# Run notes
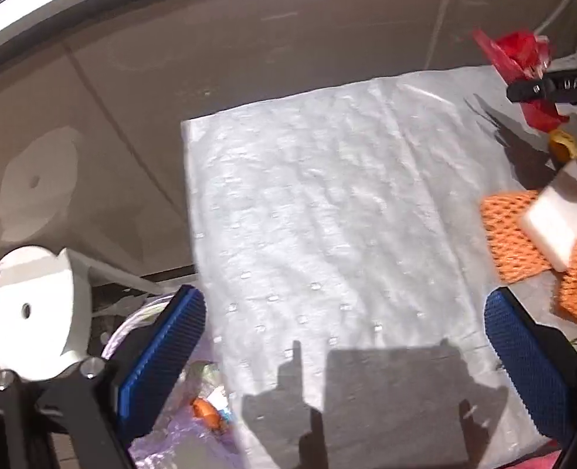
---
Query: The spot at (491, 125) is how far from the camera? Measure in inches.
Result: 12.4 inches
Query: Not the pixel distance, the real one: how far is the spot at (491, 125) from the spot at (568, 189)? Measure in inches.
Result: 4.4 inches
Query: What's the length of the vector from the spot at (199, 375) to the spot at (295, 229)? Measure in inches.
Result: 15.8 inches
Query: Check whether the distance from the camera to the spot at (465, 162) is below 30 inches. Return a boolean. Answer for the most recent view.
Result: true
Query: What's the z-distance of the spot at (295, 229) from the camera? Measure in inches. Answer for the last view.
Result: 11.6 inches
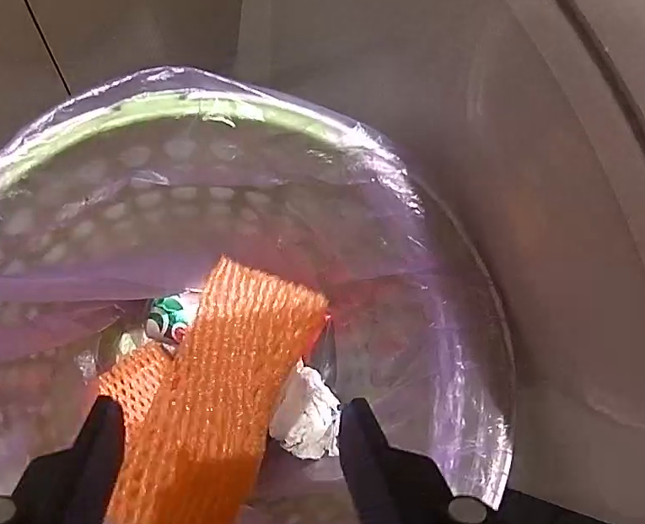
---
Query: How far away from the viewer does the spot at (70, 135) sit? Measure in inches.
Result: 7.5 inches
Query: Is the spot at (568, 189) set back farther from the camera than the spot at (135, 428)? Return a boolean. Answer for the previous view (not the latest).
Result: true
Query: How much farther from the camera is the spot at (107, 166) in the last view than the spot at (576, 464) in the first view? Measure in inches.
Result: 6.8 inches
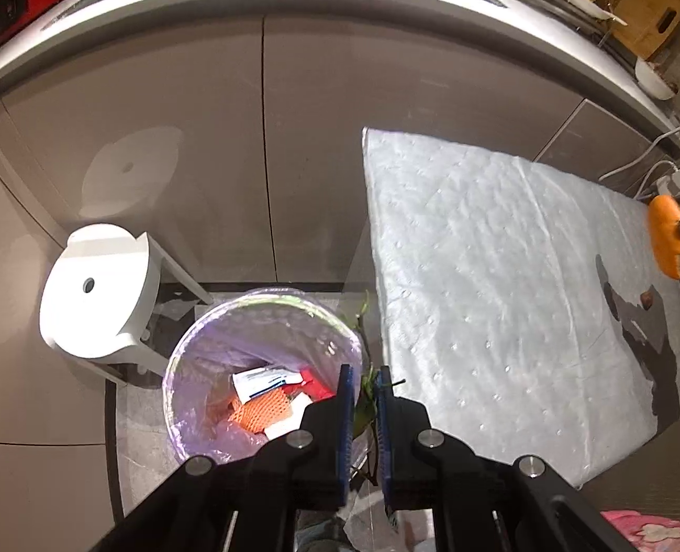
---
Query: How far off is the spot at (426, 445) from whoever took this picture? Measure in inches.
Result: 2.7 inches
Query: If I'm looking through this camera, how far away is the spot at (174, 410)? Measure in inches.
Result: 12.9 inches
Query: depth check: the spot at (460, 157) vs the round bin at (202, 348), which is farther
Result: the round bin at (202, 348)
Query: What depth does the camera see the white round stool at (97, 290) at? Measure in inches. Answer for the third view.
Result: 19.4 inches
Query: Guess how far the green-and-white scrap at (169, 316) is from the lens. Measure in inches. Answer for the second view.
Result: 13.6 inches
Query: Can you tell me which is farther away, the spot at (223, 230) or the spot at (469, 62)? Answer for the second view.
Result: the spot at (223, 230)
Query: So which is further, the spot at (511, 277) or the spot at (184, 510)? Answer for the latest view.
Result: the spot at (511, 277)
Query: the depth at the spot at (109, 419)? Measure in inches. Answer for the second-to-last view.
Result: 4.1 inches
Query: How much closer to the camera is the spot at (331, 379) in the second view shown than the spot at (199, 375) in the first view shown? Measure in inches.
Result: 8.7 inches
